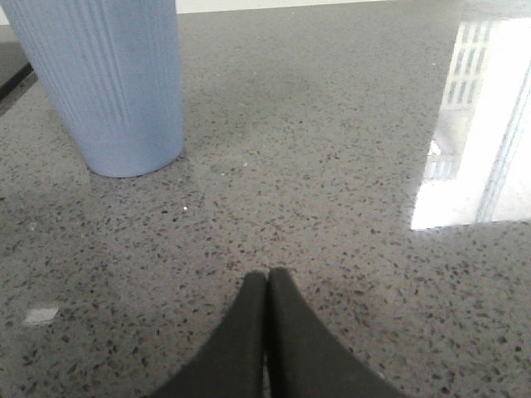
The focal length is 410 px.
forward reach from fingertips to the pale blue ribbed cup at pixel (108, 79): 9.3 centimeters
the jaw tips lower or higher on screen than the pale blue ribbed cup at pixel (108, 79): lower
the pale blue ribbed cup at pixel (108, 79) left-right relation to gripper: left
